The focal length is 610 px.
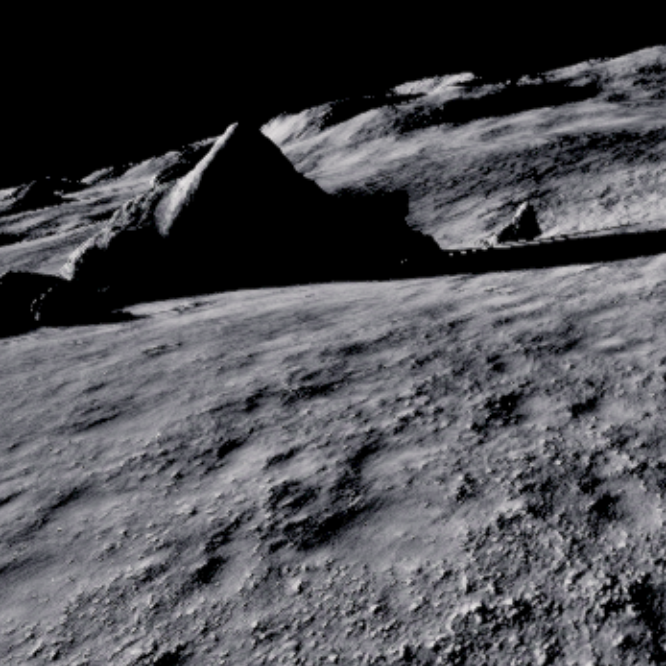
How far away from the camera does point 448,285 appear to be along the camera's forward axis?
17.2 m

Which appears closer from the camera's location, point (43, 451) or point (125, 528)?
point (125, 528)

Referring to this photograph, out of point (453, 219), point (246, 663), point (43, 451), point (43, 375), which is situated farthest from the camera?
point (453, 219)

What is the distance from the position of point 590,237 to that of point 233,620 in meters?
19.5

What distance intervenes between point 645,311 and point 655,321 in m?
0.57

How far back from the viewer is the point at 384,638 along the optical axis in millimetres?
4895

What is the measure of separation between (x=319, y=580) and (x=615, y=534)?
285 cm

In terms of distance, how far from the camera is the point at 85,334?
17.1 meters

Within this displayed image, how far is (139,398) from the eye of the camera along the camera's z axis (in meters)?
11.4

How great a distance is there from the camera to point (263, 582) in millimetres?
5842

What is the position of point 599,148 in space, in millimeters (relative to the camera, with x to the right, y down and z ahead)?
(28309, -18893, 68853)

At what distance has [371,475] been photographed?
7.43 metres

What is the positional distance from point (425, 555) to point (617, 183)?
55.4 metres

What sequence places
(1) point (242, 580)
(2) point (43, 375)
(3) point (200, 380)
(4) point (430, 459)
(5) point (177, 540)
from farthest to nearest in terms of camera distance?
(2) point (43, 375) → (3) point (200, 380) → (4) point (430, 459) → (5) point (177, 540) → (1) point (242, 580)

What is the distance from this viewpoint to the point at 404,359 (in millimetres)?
11122

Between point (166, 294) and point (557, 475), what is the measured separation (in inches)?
805

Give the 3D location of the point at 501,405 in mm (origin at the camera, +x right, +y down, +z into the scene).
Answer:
(2382, 1083, 8625)

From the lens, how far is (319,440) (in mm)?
8597

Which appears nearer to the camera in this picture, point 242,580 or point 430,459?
point 242,580

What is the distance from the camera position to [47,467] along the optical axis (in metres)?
9.27

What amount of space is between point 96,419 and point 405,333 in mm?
6150

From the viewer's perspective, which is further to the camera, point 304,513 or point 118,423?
point 118,423

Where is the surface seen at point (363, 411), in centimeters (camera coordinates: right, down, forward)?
(47, 125, 928)
